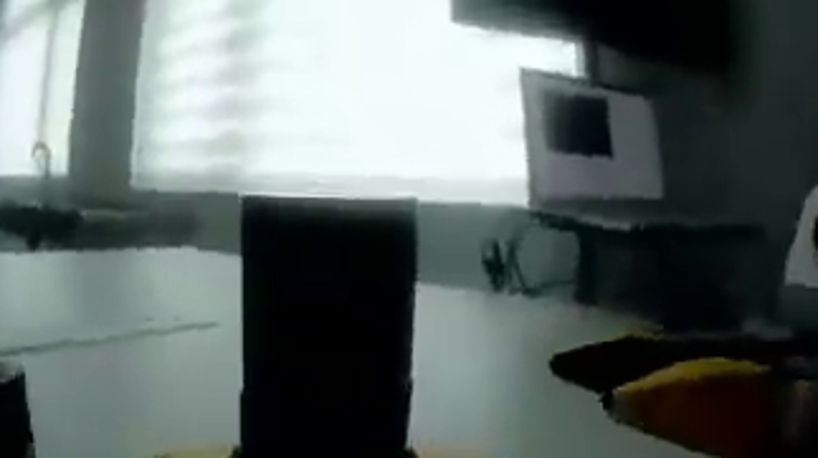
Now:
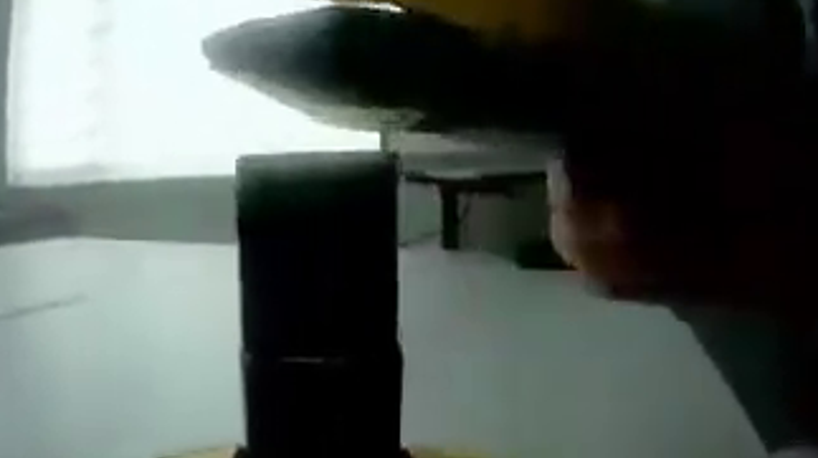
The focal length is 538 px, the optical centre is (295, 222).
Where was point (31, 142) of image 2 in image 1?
[159, 145]
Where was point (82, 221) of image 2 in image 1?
[208, 230]
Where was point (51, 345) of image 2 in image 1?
[180, 378]
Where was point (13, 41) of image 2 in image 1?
[145, 43]
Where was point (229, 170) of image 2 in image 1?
[362, 193]
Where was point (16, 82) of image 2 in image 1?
[146, 84]
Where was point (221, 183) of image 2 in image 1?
[353, 206]
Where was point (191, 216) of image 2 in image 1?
hidden
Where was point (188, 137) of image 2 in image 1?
[322, 156]
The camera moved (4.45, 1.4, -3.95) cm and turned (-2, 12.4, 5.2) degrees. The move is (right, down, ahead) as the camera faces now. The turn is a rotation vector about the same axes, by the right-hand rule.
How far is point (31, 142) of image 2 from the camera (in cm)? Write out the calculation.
In image 1: (159, 145)
Lens distortion: too large to triangulate
Depth: about 199.2 cm
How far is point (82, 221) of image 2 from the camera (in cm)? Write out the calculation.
In image 1: (208, 230)
Lens distortion: too large to triangulate
Depth: about 187.7 cm
